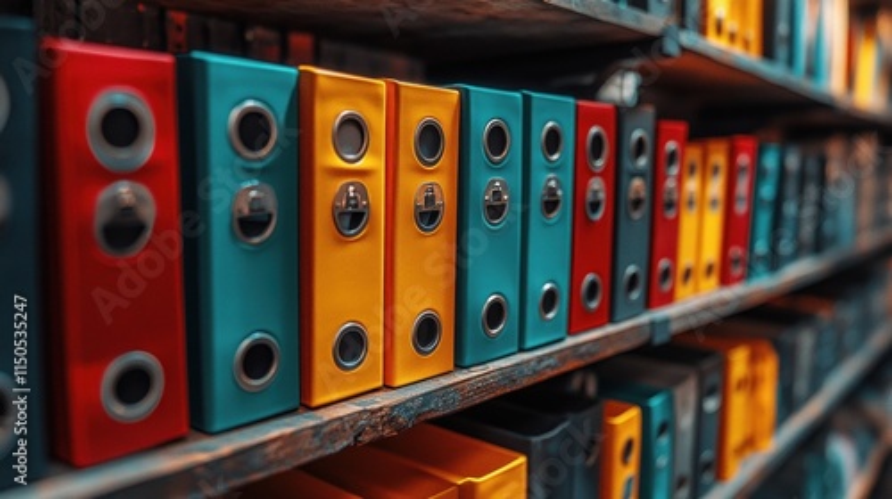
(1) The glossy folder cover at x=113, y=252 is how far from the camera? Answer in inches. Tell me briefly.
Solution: Around 29.2 in.
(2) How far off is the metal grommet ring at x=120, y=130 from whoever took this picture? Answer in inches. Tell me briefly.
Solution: The depth is 29.7 in.
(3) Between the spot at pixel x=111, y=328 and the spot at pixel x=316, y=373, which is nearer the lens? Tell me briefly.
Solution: The spot at pixel x=111, y=328 is closer.
